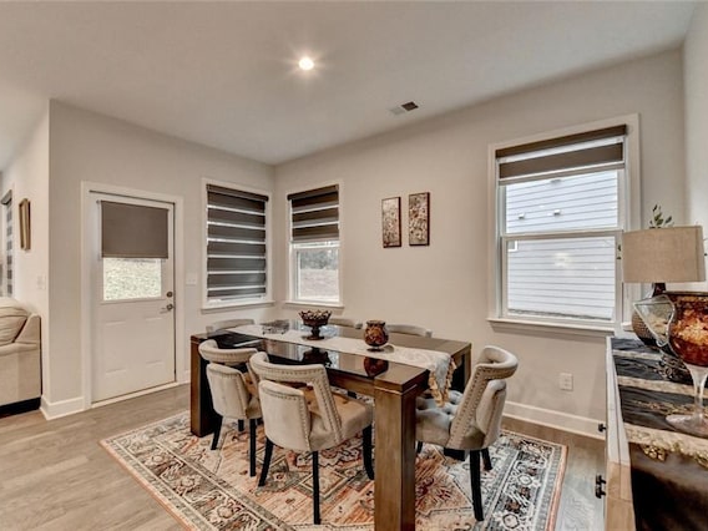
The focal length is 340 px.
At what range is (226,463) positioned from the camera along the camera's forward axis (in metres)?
2.32

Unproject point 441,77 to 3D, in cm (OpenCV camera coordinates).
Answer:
(70, -149, 271)

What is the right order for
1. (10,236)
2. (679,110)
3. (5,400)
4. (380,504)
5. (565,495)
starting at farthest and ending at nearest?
1. (10,236)
2. (5,400)
3. (679,110)
4. (565,495)
5. (380,504)

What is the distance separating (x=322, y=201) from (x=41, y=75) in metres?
2.69

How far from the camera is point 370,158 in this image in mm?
3892

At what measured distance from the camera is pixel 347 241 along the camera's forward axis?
13.6 ft

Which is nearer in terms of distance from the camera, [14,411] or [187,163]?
[14,411]

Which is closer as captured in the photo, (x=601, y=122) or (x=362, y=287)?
(x=601, y=122)

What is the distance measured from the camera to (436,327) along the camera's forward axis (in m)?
3.38

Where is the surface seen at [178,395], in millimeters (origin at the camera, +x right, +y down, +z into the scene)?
(-1792, 1338, 3603)

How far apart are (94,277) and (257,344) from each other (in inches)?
82.9

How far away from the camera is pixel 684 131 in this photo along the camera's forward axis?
2241 mm

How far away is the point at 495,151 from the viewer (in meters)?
3.01

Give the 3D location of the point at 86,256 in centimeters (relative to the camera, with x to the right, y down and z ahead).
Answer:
(-251, -9, 332)

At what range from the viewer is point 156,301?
12.6 ft

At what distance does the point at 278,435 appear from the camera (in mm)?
1811

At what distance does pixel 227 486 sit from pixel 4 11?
308 cm

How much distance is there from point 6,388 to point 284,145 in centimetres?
355

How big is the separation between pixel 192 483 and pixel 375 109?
3.23 metres

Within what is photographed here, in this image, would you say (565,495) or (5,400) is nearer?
(565,495)

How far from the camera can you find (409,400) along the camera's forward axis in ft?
5.23

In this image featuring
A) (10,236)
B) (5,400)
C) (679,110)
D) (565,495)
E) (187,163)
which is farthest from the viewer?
(10,236)

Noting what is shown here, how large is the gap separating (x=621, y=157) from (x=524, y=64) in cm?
100
